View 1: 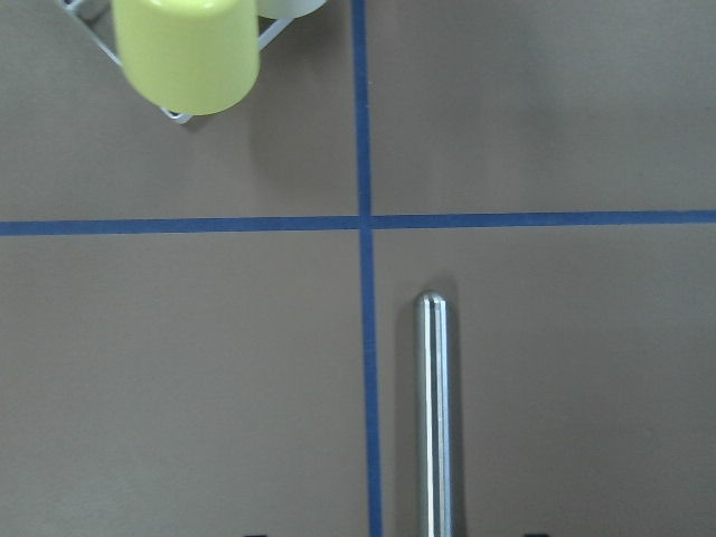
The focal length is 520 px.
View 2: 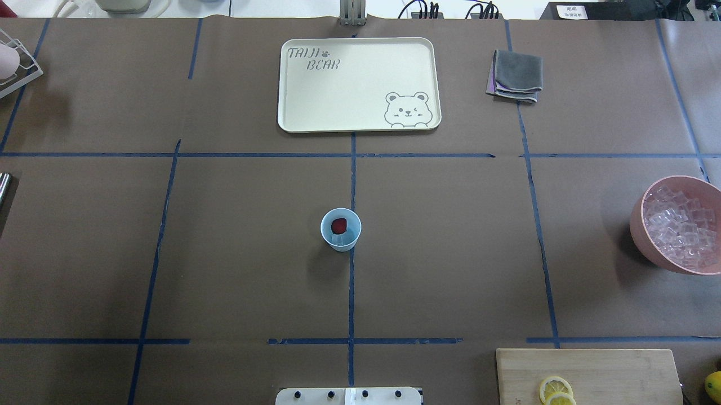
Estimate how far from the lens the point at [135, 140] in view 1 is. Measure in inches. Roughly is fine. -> The depth is 14 inches.
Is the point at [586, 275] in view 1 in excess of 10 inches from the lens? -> yes
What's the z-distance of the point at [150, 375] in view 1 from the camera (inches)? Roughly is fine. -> 15 inches.
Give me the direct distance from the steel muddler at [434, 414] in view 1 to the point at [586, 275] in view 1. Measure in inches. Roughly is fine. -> They're about 6 inches apart.
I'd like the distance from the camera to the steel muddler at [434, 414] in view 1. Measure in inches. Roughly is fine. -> It's roughly 15 inches from the lens.
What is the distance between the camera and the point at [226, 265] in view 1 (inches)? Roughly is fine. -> Roughly 15 inches.
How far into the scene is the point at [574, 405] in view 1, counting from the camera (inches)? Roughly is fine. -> 15 inches.
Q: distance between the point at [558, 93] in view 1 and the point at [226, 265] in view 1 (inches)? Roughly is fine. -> approx 11 inches
